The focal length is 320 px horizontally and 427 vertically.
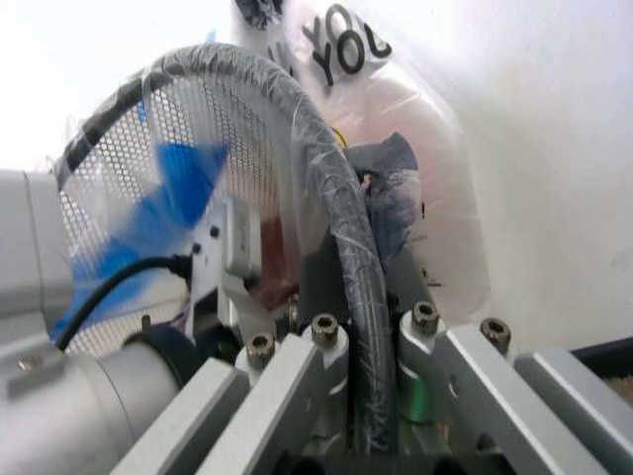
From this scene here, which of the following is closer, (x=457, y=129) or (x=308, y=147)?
(x=308, y=147)

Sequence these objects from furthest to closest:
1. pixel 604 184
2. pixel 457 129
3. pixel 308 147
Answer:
pixel 604 184 → pixel 457 129 → pixel 308 147

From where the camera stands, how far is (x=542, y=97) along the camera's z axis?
336 millimetres

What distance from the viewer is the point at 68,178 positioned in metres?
0.17

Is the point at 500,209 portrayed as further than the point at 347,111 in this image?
Yes

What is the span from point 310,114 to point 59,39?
0.43m

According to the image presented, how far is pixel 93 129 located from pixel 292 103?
0.373 ft

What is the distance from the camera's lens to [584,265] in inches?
15.70

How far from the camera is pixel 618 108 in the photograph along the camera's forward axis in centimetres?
33.1

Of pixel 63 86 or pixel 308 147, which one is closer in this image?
pixel 308 147

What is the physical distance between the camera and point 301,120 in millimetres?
108

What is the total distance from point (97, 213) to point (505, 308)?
0.47m

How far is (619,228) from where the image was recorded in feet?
1.24

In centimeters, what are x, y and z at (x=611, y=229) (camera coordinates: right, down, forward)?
(35.8, -0.9, 37.8)

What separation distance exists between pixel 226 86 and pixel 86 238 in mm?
121

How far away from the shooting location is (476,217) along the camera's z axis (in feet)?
1.07

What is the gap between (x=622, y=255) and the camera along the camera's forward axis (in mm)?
388

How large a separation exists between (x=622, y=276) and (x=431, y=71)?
0.32 metres

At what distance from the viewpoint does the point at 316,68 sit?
0.32 meters

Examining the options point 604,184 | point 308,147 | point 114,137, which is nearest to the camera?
point 308,147

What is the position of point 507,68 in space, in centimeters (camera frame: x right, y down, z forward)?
(20.4, -13.3, 33.0)

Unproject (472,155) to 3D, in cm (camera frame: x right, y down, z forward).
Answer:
(18.3, -7.2, 36.6)

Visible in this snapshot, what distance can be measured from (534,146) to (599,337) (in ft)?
0.80
